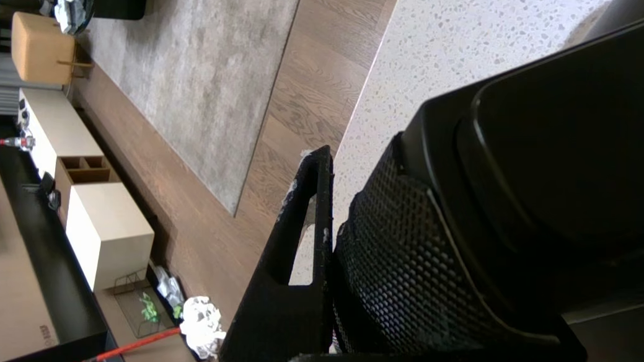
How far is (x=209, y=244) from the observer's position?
230.5 cm

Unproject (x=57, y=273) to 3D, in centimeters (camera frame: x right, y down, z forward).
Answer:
(-168.6, 59.2, 262.3)

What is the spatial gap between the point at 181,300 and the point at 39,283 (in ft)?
2.771

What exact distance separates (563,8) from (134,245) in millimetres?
2788

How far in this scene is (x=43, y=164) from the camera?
132.35 inches

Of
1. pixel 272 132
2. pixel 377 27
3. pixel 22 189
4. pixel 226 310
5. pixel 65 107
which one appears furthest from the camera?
pixel 65 107

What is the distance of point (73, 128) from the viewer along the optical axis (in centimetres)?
355.3

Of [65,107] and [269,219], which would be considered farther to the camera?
[65,107]

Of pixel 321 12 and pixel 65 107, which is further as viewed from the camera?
pixel 65 107

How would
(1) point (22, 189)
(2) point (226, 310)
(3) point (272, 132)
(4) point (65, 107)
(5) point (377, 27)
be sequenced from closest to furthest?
(5) point (377, 27)
(3) point (272, 132)
(2) point (226, 310)
(1) point (22, 189)
(4) point (65, 107)

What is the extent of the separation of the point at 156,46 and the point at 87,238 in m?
1.307

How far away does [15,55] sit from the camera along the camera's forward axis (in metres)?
3.429

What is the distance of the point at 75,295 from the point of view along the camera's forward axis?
8.269ft

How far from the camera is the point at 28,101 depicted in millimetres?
3686

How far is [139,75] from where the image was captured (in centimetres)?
280.4

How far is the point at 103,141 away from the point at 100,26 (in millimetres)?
936

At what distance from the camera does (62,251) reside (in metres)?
2.794

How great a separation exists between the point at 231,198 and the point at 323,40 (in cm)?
96.4

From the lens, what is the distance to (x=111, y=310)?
8.266 feet

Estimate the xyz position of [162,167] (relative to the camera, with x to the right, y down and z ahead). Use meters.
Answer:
(-1.044, -0.094, 2.671)

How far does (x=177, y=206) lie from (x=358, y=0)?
1.749 m

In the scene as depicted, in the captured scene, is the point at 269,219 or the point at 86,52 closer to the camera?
the point at 269,219

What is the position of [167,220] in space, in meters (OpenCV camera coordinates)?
(-1.011, 0.258, 2.684)
